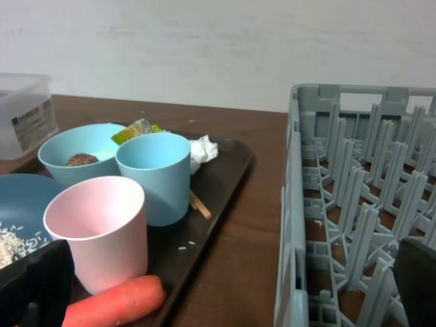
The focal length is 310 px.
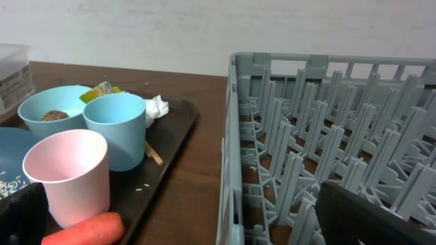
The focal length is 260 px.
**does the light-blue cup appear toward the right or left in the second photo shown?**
left

